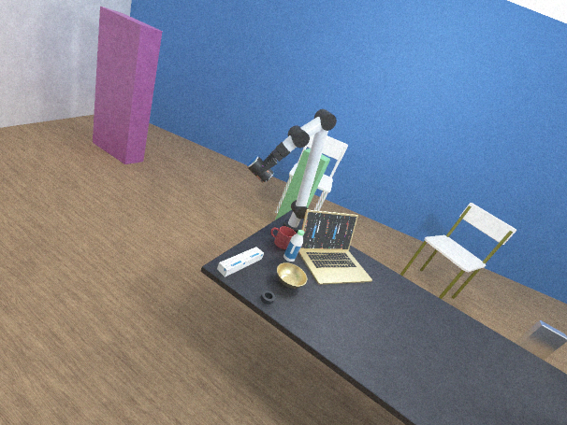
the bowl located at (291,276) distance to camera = 1.30 m.
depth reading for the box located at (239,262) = 1.21 m.
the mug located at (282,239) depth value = 1.44 m.
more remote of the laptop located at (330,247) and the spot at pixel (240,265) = The laptop located at (330,247).
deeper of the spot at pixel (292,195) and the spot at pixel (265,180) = The spot at pixel (292,195).
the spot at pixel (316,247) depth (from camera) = 1.54 m.
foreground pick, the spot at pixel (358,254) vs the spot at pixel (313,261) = The spot at pixel (313,261).
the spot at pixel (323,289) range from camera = 1.31 m.
